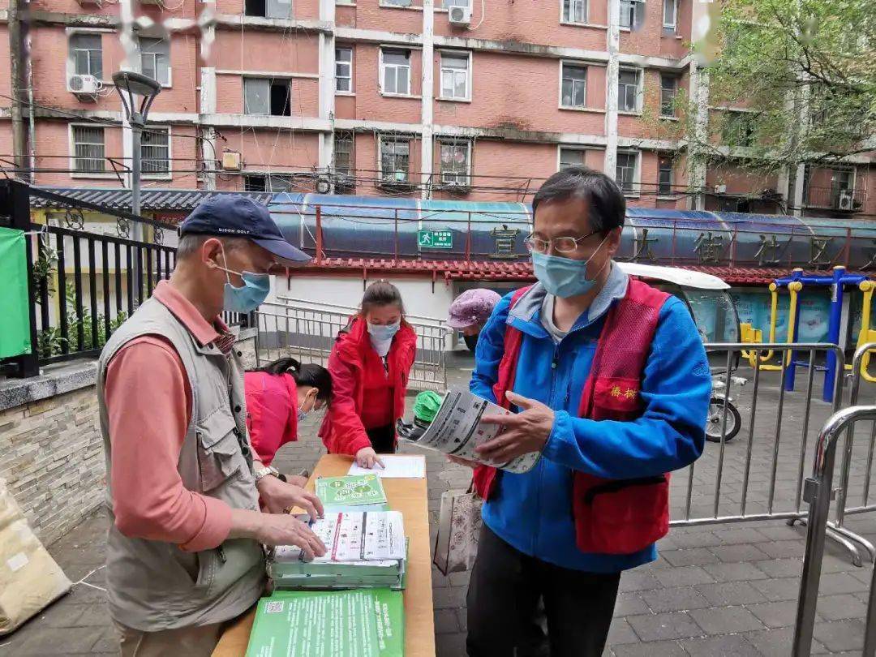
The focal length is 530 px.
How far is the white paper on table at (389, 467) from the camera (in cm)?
261.7
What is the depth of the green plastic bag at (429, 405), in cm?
139.9
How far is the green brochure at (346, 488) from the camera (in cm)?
221.1
